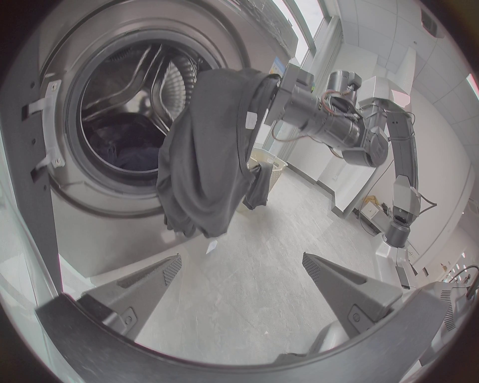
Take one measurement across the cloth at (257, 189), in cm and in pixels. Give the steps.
True span ~ 26.1 cm
Endpoints: (252, 209), (265, 162)
Span in pixels = sqrt((265 - 252)**2 + (209 - 162)**2) = 49 px
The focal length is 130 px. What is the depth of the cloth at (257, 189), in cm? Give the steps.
Depth = focal length * true span / span in pixels = 130 * 26.1 / 49 = 69.2 cm
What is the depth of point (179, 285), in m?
0.366
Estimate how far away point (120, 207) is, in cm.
22.4
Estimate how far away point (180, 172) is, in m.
0.172
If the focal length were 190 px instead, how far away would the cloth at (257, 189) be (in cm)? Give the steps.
Depth = focal length * true span / span in pixels = 190 * 26.1 / 49 = 101.2 cm
